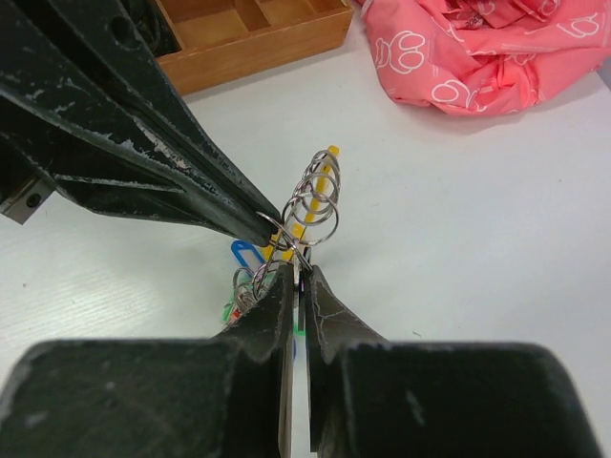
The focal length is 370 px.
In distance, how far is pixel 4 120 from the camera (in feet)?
0.352

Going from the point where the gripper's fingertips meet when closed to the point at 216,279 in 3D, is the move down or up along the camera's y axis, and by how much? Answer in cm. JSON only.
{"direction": "down", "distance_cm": 2.3}

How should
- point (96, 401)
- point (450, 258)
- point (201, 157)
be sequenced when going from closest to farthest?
1. point (96, 401)
2. point (201, 157)
3. point (450, 258)

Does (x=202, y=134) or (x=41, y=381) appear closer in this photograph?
(x=41, y=381)

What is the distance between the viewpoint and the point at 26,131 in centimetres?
11.5

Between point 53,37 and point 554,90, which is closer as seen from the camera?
point 53,37

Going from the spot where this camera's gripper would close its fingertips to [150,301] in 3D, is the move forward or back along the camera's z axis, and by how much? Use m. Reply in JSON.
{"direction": "forward", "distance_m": 0.138}

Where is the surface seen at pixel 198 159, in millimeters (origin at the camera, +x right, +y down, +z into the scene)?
(-35, -23, 122)

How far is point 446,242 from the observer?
353 millimetres

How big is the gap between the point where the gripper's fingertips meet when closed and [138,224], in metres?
0.207

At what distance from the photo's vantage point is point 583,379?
0.335 metres

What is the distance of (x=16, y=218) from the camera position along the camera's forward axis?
13.8 centimetres

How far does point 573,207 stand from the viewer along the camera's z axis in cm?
39.5

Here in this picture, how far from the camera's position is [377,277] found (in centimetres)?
32.9

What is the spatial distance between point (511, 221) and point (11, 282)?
0.440m

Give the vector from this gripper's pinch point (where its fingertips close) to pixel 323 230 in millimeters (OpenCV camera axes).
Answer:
(18, -17, 184)

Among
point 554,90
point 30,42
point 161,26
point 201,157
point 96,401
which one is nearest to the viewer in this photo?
point 96,401

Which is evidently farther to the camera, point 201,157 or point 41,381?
point 201,157

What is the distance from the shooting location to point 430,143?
15.18 inches

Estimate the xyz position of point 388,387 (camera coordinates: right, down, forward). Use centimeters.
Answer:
(0.7, 1.3, 3.2)

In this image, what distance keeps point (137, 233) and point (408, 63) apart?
11.55 inches

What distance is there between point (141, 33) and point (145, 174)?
0.735ft

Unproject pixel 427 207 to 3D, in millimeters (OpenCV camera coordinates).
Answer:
(118, -22, 361)

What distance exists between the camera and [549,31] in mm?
379

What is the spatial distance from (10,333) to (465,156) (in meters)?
0.427

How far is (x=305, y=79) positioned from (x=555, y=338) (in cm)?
34.7

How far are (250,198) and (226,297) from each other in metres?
0.185
